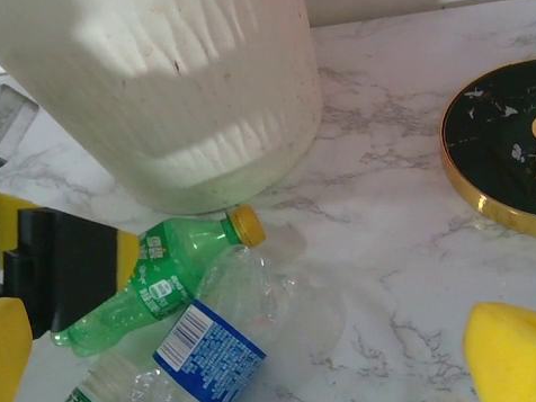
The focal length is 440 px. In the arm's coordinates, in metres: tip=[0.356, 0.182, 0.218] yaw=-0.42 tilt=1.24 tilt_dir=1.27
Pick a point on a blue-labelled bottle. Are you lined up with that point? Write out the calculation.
Blue-labelled bottle: at (212, 354)
Going straight down, the gripper lands: below the picture
Offset right in the picture: about -0.073 m
Offset up in the picture: about 0.055 m
Picture right, in the arm's axes = (cos(yaw), sin(yaw)) = (cos(-0.42), sin(-0.42)) = (0.913, -0.408)
Picture up, in the arm's axes = (-sin(yaw), cos(yaw)) = (0.408, 0.913)
Move = offset right * picture right + offset up * picture up = -0.073 * (0.913, -0.408) + 0.055 * (0.408, 0.913) = (-0.044, 0.080) m
Goal = tip + move = (0.356, 0.182) + (-0.044, 0.080) = (0.312, 0.262) m
Distance to move = sqrt((-0.044)^2 + 0.080^2) = 0.091 m
Lined up (within 0.02 m)? 0.091 >= 0.02, so no
